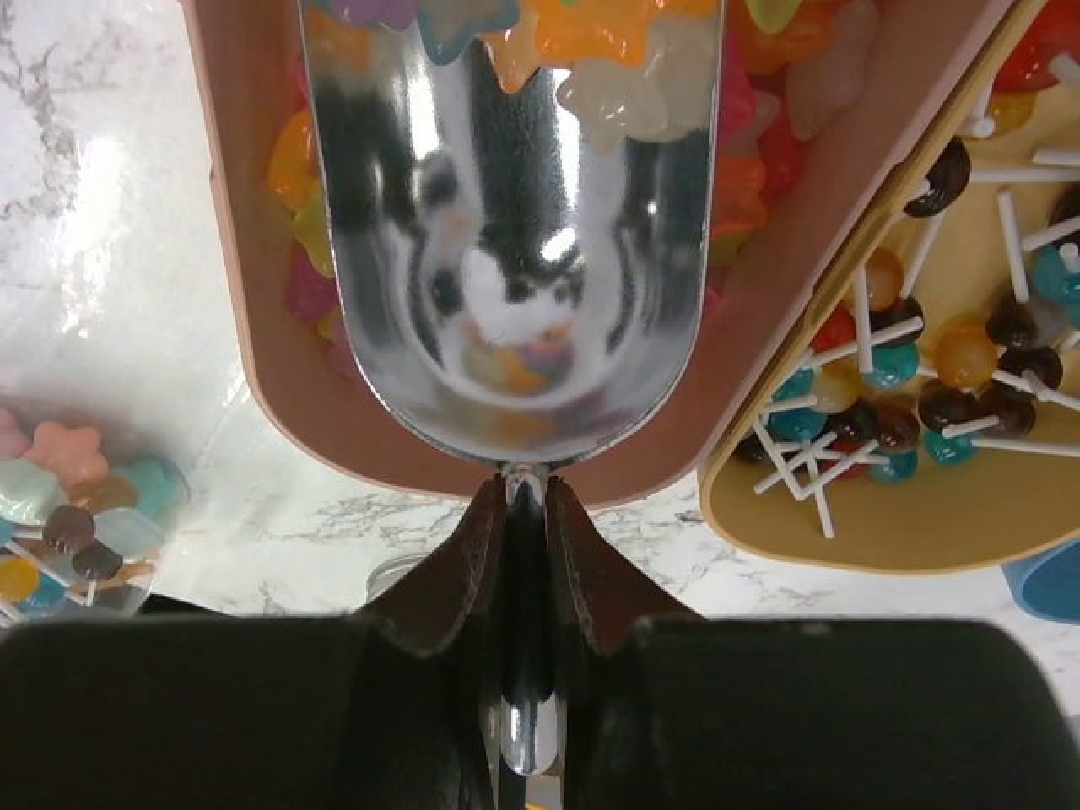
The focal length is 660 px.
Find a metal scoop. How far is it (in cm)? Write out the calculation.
Pixel: (523, 269)
Edge pixels: (340, 286), (702, 286)
Apparent span = 702 - 340 = 362 px
Physical span ≈ 6.1 cm
Depth = focal length * physical span / apparent span = 660 * 6.1 / 362 = 11.1 cm
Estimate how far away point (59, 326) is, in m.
0.19
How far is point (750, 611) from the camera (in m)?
0.31
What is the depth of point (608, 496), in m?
0.17
